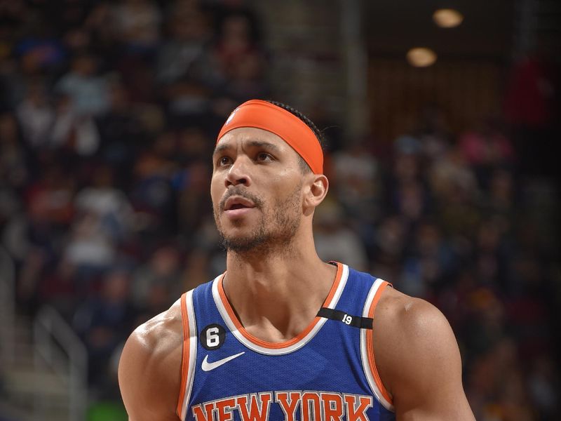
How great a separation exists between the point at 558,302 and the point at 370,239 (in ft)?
7.26

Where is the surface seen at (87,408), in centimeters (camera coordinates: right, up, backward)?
(-171, -176, -1502)

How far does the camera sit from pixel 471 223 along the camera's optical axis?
17.4 m

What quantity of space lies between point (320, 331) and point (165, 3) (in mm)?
14326

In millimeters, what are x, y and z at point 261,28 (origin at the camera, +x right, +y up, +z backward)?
(-224, 2190, -20391)

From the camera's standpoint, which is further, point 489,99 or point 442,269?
point 489,99

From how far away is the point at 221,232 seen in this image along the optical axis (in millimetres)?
5758

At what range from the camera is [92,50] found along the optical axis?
18.7 m

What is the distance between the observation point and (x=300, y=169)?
6.02 meters

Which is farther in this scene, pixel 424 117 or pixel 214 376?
pixel 424 117

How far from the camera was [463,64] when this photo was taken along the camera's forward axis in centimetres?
2480

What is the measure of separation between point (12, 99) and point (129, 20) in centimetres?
187

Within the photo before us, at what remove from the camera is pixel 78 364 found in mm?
15219

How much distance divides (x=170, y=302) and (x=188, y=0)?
517cm

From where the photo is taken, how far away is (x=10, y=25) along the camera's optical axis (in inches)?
763

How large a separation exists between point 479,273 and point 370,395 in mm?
11331

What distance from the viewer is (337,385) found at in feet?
18.1

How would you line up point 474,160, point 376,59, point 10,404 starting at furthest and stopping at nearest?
1. point 376,59
2. point 474,160
3. point 10,404

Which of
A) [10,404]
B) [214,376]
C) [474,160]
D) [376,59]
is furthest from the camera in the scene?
[376,59]

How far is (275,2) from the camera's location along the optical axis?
2134cm

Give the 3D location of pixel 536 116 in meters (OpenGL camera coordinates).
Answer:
(2.92, 1.08, -19.33)

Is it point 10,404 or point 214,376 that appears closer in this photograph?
point 214,376

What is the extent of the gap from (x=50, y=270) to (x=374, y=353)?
10.7 metres
